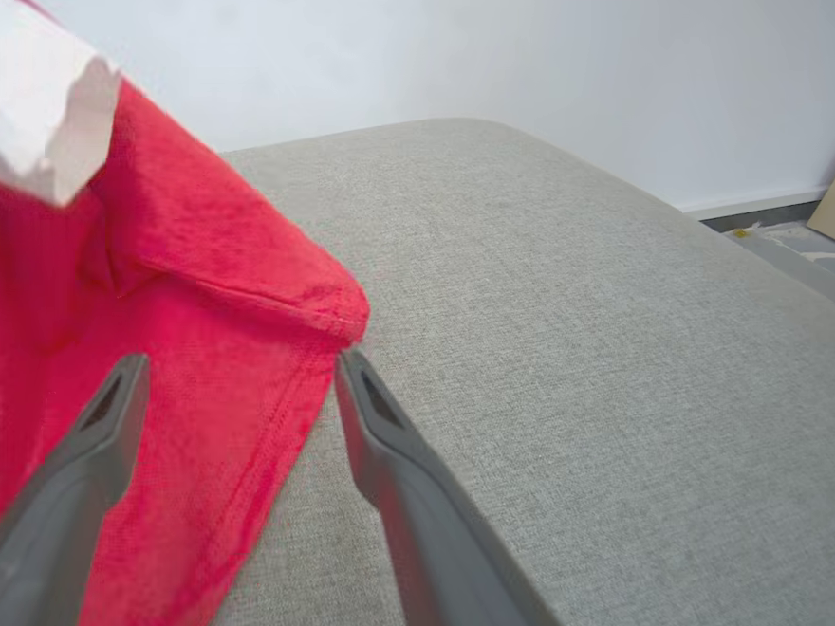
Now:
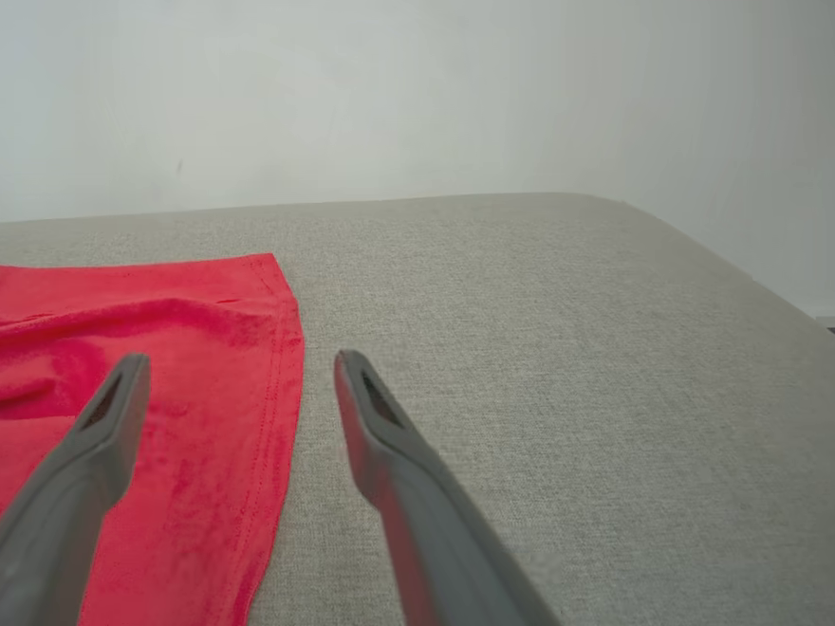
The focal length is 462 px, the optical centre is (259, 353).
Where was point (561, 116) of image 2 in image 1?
[428, 45]
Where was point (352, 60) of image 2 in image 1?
[219, 6]
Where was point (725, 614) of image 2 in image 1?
[556, 437]
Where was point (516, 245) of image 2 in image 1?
[383, 162]
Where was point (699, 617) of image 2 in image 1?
[533, 443]
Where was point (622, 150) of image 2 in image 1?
[490, 73]
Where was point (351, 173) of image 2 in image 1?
[239, 123]
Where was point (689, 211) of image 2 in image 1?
[558, 125]
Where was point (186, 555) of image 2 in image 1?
hidden
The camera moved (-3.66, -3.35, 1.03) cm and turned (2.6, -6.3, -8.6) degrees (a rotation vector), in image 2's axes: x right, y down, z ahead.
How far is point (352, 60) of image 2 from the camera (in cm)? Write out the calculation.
Same point in image 1: (219, 6)
Lens distortion: small
With the camera's turn undone = (219, 6) rotated by (-2.6, 6.3, 8.6) degrees = (319, 39)
Disparity in x = 319 - 352 = -33 px
Pixels from centre = 319 - 259 = 60 px
Depth = (focal length · move right - pixels from centre · move ahead) / disparity = (462 · (-3.66) - 60 · 1.03) / (-33) = (-1690.92 - 61.8) / (-33) = -1752.72 / (-33) = 53.1 cm
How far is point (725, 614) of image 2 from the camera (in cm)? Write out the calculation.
Same point in image 1: (556, 437)
Lens distortion: too large to triangulate
Depth ≈ 15.4 cm
